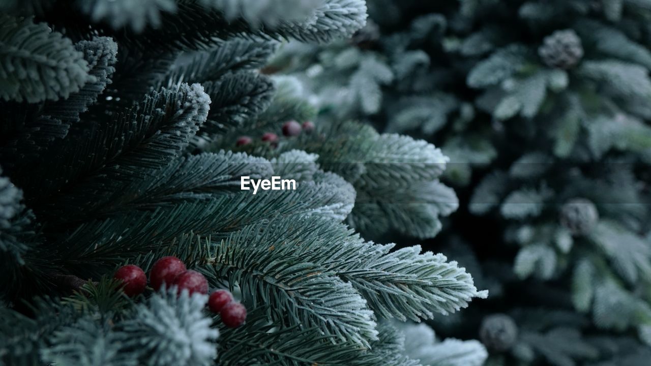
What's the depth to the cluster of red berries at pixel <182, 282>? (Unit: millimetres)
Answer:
Roughly 422 millimetres from the viewpoint.
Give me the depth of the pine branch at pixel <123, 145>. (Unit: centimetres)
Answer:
It's roughly 47.5 centimetres from the lens.
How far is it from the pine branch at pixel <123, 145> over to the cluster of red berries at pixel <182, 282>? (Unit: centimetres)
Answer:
My estimate is 10.0 centimetres.
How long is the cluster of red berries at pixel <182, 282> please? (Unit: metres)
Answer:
0.069 metres or so.
